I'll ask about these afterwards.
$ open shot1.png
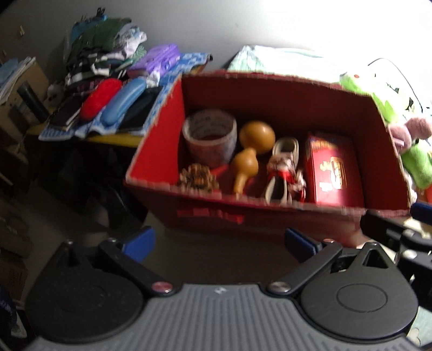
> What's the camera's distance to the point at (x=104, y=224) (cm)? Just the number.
101.6
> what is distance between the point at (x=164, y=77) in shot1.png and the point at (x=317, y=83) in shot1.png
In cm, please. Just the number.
43.9
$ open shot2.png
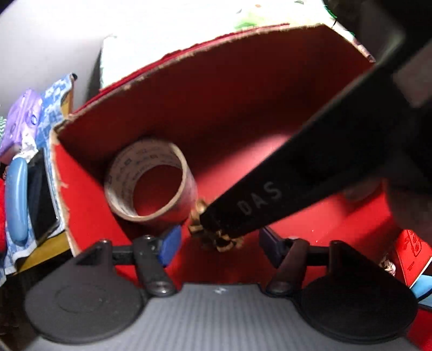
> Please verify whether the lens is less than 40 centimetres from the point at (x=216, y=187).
yep
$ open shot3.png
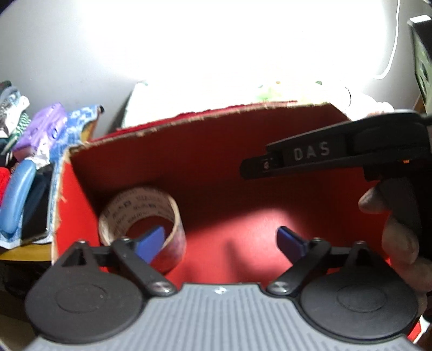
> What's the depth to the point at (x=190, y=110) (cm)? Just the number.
41.6
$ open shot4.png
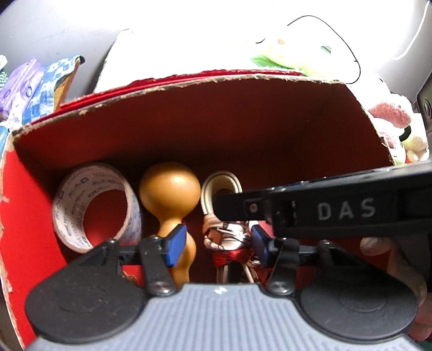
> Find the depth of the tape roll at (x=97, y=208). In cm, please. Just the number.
20.0
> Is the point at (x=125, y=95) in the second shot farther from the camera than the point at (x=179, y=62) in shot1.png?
nope
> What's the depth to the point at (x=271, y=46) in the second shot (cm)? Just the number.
16.9
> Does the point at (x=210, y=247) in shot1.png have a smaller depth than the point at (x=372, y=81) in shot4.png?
yep
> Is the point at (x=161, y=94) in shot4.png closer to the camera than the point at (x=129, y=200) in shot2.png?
yep
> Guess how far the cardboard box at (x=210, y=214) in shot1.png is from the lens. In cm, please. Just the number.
16.9
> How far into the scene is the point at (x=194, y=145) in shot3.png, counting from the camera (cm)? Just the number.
19.5
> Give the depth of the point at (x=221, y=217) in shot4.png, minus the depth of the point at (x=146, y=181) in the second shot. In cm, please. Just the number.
-10.0
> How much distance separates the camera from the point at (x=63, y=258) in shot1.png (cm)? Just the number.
6.9
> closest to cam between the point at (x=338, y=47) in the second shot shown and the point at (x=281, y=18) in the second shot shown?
point at (x=338, y=47) in the second shot shown
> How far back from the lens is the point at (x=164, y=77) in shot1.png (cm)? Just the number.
51.4
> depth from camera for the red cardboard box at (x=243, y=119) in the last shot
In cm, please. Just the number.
17.5
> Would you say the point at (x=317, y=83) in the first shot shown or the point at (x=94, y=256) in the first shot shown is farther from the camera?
point at (x=317, y=83) in the first shot shown
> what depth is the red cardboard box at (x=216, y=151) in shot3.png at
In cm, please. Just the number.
21.3
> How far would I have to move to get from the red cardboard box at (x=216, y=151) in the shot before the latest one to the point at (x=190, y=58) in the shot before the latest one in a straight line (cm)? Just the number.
46.3
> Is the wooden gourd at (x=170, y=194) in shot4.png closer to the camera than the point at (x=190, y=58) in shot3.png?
yep
